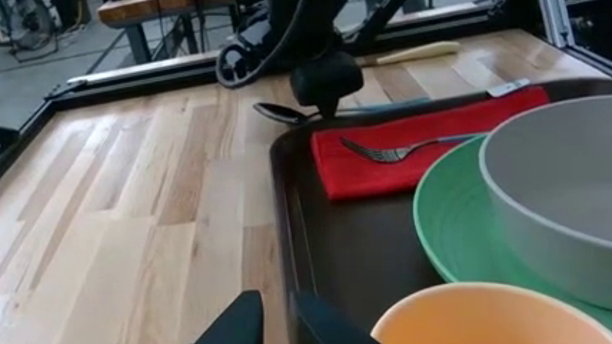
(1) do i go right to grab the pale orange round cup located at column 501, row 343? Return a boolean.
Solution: true
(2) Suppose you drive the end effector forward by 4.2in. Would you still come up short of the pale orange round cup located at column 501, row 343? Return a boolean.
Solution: false
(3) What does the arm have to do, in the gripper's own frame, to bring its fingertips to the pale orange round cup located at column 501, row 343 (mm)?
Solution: Move 96mm right, 49mm down and 64mm forward.
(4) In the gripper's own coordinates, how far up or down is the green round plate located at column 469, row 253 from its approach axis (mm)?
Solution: Move 61mm down.
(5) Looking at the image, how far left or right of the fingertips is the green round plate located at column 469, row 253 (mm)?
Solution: Close to 143mm right.
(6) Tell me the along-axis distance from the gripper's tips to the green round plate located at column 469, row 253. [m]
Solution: I'd say 0.189m.
